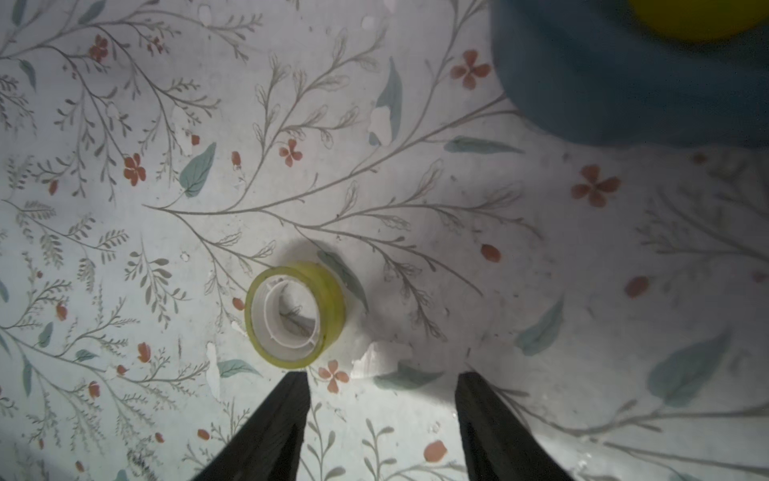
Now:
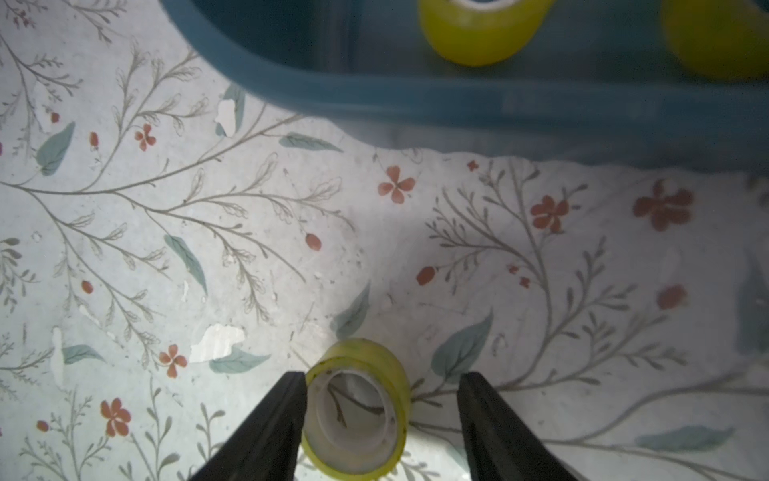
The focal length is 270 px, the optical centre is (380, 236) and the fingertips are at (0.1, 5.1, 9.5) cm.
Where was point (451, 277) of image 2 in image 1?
[672, 288]
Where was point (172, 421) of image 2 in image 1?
[335, 436]
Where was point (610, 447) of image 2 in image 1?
out of view
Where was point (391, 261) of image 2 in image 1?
[590, 272]
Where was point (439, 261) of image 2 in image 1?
[655, 270]
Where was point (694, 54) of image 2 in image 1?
out of view
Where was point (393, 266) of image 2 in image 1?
[594, 277]
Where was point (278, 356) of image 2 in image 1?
[453, 373]
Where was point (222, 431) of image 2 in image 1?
[391, 448]
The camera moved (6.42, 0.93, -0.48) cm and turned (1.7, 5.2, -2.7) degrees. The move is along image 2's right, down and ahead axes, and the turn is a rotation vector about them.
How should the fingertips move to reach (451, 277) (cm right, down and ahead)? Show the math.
Same point in image 1: (672, 288)
Lens distortion: small
Corrected for the turn = (672, 288) rotated by (-1.7, -5.2, 2.7) degrees = (622, 304)
Disparity in x = 622 - 451 = 171 px
Pixels from centre = 622 - 380 = 242 px
Depth = (focal length * move right - pixels from centre * move ahead) / disparity = (270 * 6.42 - 242 * (-0.48)) / 171 = (1733.4 - (-116.16)) / 171 = 1849.56 / 171 = 10.8 cm
Right of the camera = (x - centre x) * depth / focal length = (451 - 380) * 10.8 / 270 = 2.8 cm
Down from the camera = (y - centre y) * depth / focal length = (277 - 236) * 10.8 / 270 = 1.6 cm
From the fingertips = (right, down, depth) - fingertips = (2.8, 1.6, 10.8) - (0.1, 5.1, 9.5) = (2.7, -3.5, 1.3) cm
Between the fingers? no
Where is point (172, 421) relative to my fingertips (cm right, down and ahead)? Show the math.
Same point in image 1: (335, 436)
Lens distortion: small
Corrected for the turn = (335, 436) rotated by (-1.7, -5.2, 2.7) degrees = (298, 450)
Disparity in x = 298 - 172 = 126 px
Pixels from centre = 298 - 380 = -82 px
Depth = (focal length * move right - pixels from centre * move ahead) / disparity = (270 * 6.42 - (-82) * (-0.48)) / 126 = (1733.4 - 39.36) / 126 = 1694.04 / 126 = 13.4 cm
Right of the camera ≈ -10.4 cm
Down from the camera ≈ 8.6 cm
From the fingertips = (right, down, depth) - fingertips = (-10.4, 8.6, 13.4) - (0.1, 5.1, 9.5) = (-10.5, 3.5, 3.9) cm
Between the fingers? no
